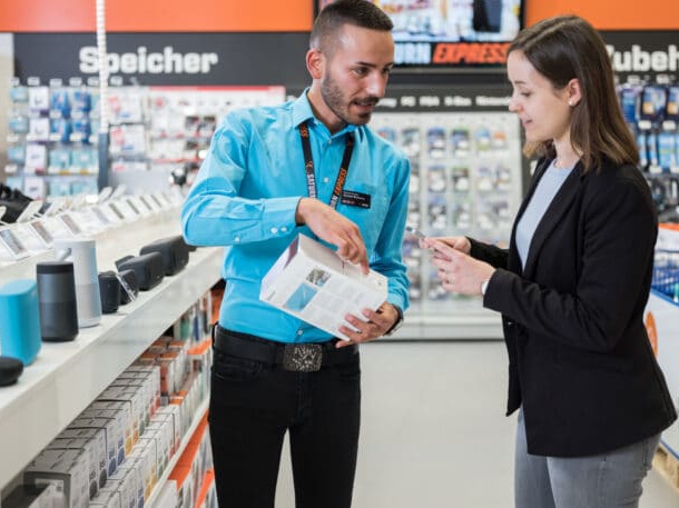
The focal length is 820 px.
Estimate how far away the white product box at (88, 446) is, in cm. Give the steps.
Edge pixels: (90, 426), (90, 496)
Real size ≈ 19.1 cm
Apparent size = 496 − 426 = 70 px
Distance = focal length × real size ÷ apparent size = 820 × 19.1 ÷ 70 = 223.7 cm
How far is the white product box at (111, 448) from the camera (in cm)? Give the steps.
Edge pixels: (78, 417), (118, 465)
Real size ≈ 17.9 cm
Apparent size = √((118 − 78)² + (465 − 417)²) = 62 px
Distance = focal length × real size ÷ apparent size = 820 × 17.9 ÷ 62 = 236.7 cm
